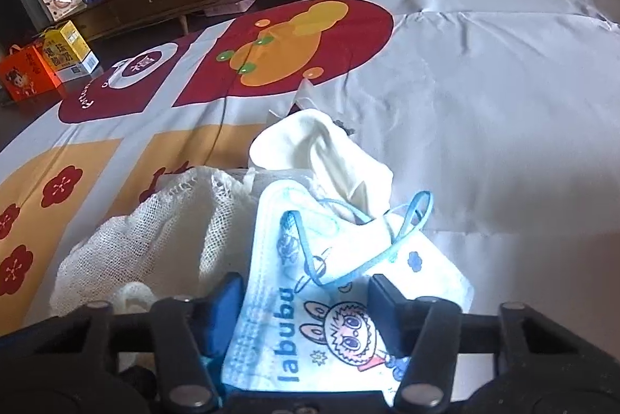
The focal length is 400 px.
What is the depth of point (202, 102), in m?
0.346
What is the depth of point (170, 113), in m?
0.349
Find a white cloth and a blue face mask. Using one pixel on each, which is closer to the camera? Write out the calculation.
White cloth: pixel (305, 141), depth ≈ 19.4 cm
Blue face mask: pixel (305, 332), depth ≈ 13.6 cm
Comparison: 13.6 < 19.4
Closer to the camera: blue face mask
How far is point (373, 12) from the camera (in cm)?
39.4
